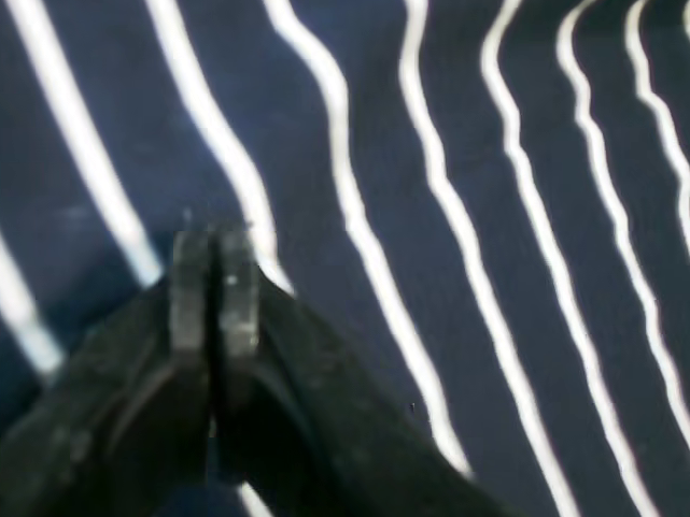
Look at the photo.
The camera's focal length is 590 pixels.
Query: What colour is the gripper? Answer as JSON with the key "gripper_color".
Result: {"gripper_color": "black"}
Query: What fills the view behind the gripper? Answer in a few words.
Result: Dark fabric with white stripes
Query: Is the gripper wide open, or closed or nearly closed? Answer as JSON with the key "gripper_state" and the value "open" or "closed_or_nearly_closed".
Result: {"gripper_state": "closed_or_nearly_closed"}
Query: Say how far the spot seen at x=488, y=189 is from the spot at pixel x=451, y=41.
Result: 0.040 m
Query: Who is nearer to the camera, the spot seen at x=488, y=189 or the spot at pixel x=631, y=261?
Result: The spot seen at x=488, y=189
